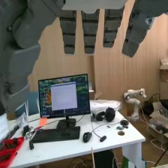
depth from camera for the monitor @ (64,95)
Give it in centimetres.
approx. 108.7 centimetres
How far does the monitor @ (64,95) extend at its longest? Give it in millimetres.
approx. 536 millimetres
